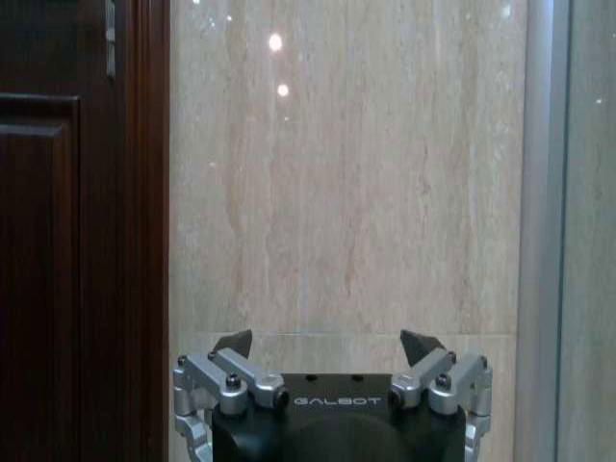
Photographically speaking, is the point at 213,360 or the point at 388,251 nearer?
the point at 213,360

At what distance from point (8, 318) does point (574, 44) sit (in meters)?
0.928

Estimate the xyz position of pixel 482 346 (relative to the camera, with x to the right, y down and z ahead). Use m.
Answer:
(0.255, 0.125, 0.461)

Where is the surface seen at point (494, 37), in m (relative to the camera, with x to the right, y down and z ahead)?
(0.269, -0.218, 0.456)

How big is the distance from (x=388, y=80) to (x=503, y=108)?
177 mm

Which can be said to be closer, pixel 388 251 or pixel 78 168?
pixel 388 251

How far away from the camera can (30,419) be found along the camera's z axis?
20.93 inches

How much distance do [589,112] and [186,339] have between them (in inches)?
24.44

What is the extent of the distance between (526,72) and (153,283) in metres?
0.579

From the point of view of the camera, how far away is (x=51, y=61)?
51.6 centimetres

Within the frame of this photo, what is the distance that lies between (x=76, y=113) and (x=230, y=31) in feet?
0.992

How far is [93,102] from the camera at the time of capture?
1.706 feet

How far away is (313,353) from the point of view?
44.8 centimetres

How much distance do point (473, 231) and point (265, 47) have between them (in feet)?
1.189

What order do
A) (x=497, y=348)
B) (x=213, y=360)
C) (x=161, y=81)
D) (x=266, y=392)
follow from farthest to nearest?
(x=497, y=348) → (x=161, y=81) → (x=213, y=360) → (x=266, y=392)

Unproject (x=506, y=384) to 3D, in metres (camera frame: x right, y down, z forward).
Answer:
(0.291, 0.169, 0.461)

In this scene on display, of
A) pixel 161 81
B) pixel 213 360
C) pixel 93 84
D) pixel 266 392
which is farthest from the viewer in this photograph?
pixel 93 84

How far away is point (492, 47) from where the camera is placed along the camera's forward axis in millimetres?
456

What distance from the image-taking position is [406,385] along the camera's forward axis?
5.02 inches

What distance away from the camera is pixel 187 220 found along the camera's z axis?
1.429 feet

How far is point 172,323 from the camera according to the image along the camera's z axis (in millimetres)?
437

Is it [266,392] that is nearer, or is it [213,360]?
[266,392]

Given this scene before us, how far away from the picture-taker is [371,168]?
1.473ft
